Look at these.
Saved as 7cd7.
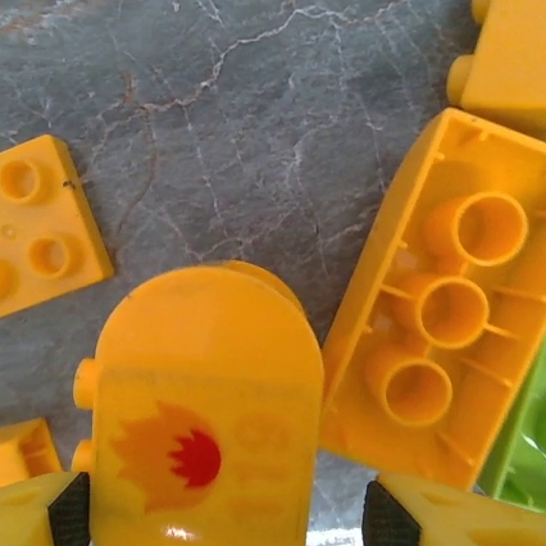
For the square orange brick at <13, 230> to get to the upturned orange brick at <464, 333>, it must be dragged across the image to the right.
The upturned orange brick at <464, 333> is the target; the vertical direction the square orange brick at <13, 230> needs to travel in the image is down.
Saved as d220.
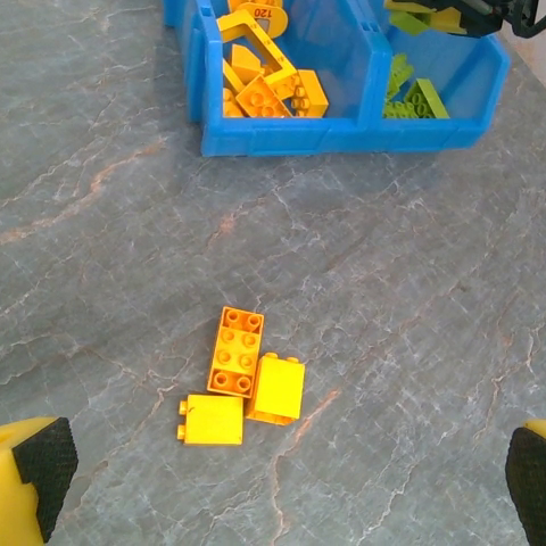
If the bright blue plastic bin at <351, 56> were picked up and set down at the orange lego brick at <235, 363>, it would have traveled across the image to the left.
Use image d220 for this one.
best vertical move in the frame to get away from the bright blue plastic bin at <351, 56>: down
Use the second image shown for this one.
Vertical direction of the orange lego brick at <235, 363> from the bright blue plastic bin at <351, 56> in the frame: down
